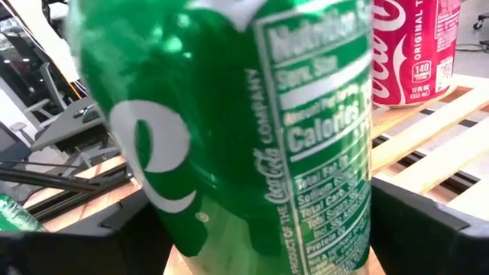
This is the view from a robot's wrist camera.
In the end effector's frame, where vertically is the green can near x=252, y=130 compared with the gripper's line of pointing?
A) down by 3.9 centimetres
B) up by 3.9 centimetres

B) up by 3.9 centimetres

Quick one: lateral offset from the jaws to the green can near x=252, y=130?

left by 1.0 centimetres

